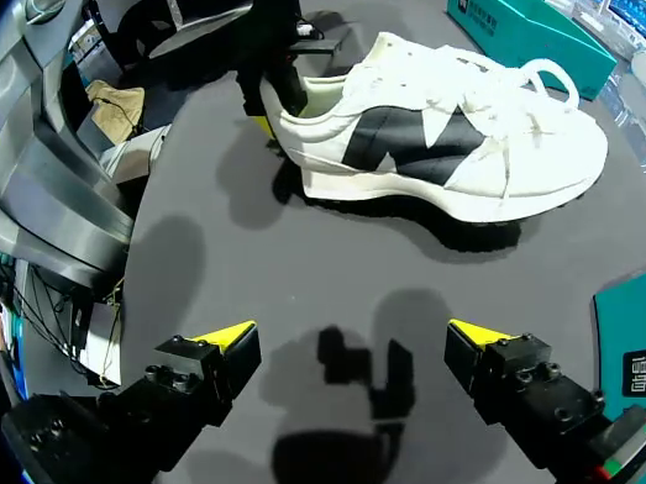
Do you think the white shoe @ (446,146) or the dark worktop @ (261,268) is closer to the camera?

white shoe

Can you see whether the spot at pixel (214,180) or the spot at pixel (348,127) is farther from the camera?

spot at pixel (214,180)

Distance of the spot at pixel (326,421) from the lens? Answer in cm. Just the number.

20.0

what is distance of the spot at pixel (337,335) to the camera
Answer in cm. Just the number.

23.0

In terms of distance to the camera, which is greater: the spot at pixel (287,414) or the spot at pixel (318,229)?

spot at pixel (318,229)

